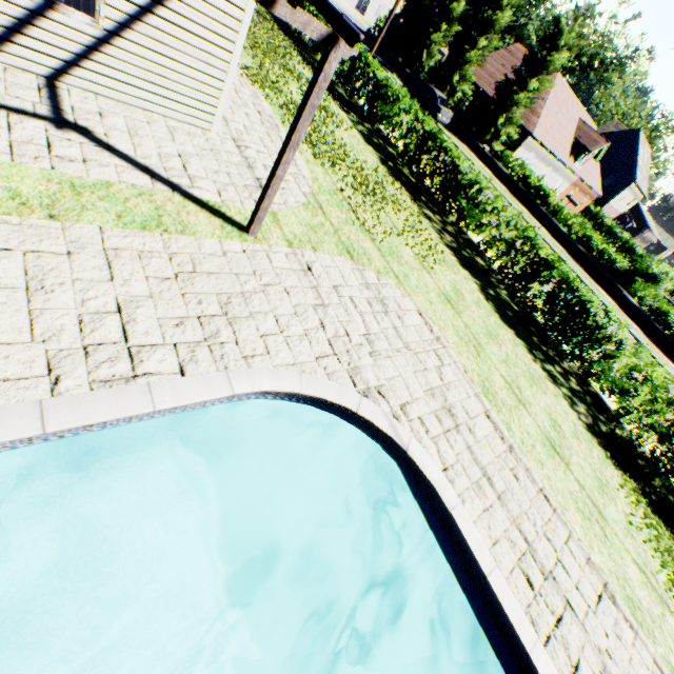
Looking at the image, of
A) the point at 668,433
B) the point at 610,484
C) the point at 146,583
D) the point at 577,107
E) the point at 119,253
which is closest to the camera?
the point at 119,253

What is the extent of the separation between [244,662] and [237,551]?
4.59ft

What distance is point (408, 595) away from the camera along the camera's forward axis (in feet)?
17.6

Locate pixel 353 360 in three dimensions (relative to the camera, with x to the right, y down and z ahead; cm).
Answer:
(26, 38, 541)

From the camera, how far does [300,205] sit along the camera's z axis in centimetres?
748

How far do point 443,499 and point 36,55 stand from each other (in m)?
9.03

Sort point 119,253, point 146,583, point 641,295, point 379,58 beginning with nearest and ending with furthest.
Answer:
point 119,253, point 146,583, point 641,295, point 379,58

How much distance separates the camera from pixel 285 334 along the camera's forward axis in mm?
4973

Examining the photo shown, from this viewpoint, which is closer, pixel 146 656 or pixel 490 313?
pixel 146 656

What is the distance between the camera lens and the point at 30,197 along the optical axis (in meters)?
4.07

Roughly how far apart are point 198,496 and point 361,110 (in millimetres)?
16115

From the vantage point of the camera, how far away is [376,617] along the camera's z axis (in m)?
5.95

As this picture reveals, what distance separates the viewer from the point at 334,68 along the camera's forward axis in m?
4.19

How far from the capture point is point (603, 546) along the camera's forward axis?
6078mm

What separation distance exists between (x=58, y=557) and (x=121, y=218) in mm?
4581

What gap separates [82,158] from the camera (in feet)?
16.0

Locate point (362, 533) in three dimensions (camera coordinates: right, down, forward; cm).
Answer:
(46, 352, 604)

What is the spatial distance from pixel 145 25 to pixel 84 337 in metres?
5.45

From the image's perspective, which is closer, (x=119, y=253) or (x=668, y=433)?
(x=119, y=253)

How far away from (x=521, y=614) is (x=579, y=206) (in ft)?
181

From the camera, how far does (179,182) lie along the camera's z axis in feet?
18.7

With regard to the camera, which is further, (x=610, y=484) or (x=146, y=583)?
(x=610, y=484)

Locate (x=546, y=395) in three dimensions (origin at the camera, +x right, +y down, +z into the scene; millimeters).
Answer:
(5248, 1467, 8461)
